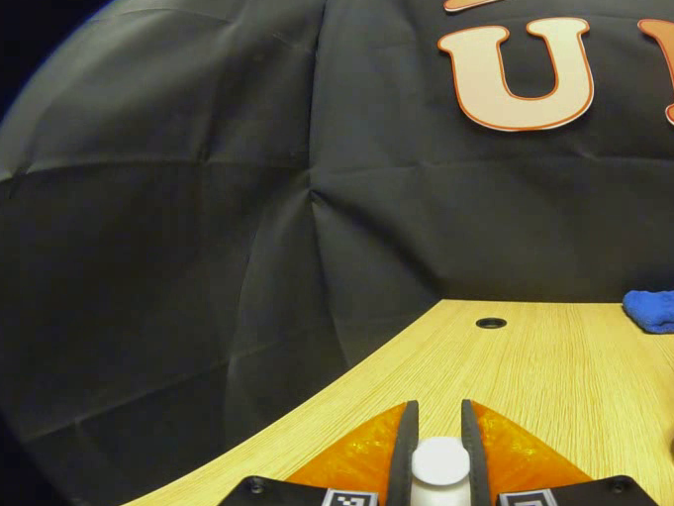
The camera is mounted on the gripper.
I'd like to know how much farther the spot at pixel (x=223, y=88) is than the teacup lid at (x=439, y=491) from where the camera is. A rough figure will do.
44 centimeters.
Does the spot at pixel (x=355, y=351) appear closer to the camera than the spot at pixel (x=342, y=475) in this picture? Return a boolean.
False
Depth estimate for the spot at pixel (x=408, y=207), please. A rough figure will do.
67 centimeters.
